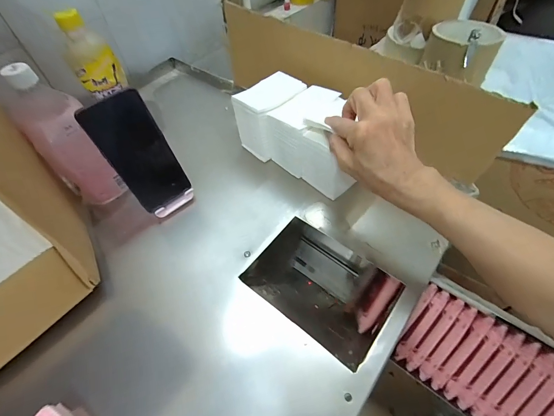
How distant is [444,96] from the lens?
13.82 inches

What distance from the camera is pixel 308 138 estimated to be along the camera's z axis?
0.382 m

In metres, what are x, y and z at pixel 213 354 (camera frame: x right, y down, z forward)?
(-0.105, 0.240, 0.460)

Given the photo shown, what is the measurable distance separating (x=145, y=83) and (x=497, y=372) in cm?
84.0

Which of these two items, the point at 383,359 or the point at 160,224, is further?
the point at 160,224

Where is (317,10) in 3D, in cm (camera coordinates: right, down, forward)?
(15.2, -73.6, 104.7)

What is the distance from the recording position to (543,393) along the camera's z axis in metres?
0.323

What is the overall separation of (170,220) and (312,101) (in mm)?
287

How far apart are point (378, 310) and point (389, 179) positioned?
21.6 centimetres

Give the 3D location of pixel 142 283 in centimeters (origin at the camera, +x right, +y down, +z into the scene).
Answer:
(-20.8, 11.6, 43.2)

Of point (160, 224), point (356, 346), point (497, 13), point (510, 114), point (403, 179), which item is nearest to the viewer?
point (403, 179)

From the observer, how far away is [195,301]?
46.3 cm

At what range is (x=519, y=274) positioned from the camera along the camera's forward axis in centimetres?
25.6

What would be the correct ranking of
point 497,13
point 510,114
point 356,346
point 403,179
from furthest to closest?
point 497,13
point 356,346
point 510,114
point 403,179

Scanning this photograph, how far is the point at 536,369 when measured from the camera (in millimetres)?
328

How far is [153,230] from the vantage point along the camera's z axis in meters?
0.439

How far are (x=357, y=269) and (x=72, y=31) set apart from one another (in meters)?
0.548

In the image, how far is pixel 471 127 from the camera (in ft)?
1.154

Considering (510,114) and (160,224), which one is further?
(160,224)

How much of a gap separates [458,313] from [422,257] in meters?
0.082

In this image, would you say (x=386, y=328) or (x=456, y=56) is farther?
(x=456, y=56)

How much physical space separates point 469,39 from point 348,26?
82.7 cm

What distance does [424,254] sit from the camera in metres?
0.377
